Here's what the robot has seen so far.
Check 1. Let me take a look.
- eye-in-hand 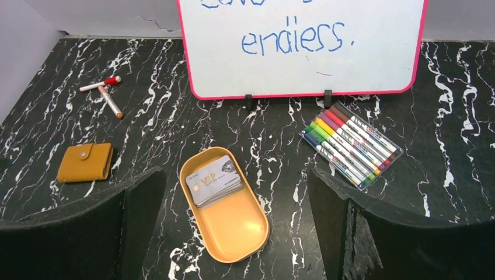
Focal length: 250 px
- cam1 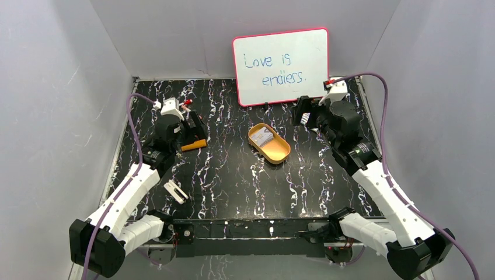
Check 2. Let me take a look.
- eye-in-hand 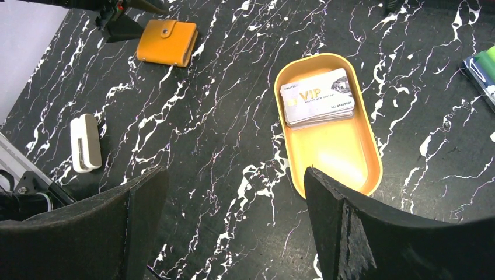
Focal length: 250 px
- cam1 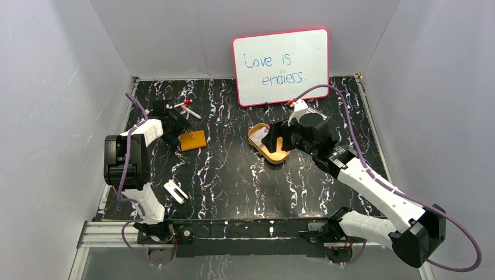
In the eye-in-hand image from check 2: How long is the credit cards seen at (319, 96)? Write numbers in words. Nine centimetres.
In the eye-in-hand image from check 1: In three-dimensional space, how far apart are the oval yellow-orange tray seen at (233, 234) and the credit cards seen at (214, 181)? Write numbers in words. Nine centimetres.
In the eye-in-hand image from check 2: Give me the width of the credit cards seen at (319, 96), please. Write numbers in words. Six centimetres.
